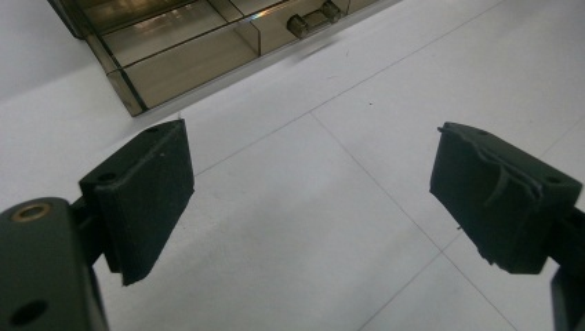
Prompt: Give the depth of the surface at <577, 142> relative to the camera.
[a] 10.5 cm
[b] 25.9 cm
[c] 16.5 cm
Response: c

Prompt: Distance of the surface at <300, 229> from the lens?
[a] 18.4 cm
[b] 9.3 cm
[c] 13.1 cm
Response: c

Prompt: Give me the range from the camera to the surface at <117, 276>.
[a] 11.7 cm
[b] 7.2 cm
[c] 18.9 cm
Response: a

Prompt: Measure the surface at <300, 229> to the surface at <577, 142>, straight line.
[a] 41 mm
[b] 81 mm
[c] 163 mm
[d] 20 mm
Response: c

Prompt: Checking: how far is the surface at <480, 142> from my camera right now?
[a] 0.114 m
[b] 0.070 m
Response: b

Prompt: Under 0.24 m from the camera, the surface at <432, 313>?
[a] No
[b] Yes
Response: b

